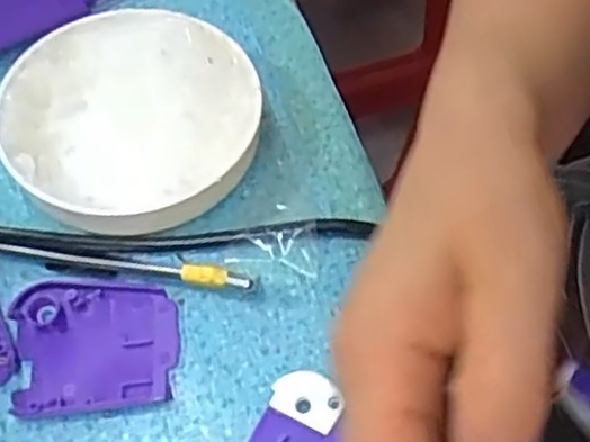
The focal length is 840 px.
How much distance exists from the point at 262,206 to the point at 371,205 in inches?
1.81

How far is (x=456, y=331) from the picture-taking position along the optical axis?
8.57 inches

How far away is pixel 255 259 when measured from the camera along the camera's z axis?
345 mm

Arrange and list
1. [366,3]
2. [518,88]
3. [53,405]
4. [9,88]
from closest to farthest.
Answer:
1. [518,88]
2. [53,405]
3. [9,88]
4. [366,3]

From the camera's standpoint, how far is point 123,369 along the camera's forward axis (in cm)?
32.2

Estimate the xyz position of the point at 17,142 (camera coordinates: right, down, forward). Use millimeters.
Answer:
(-114, -33, 355)

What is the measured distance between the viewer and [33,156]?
0.35 m

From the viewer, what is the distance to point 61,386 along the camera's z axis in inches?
12.60

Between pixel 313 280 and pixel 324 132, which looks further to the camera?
pixel 324 132

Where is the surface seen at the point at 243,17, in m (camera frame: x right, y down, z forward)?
(-0.025, -0.100, 0.413)

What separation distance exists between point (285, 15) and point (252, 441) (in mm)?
211

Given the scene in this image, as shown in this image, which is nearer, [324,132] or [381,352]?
[381,352]

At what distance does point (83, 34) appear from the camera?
0.38 meters

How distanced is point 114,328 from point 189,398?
0.04 m

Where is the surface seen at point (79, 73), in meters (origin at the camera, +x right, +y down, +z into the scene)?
(-0.094, -0.065, 0.374)

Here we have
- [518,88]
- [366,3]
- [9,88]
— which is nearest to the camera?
[518,88]

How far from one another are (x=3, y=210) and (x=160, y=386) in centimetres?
10.4

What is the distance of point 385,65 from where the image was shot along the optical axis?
1.08 m

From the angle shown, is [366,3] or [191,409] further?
[366,3]

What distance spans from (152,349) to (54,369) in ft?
0.12

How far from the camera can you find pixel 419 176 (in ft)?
0.80

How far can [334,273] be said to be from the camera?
0.34 metres

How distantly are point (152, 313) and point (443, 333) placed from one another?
0.486 feet
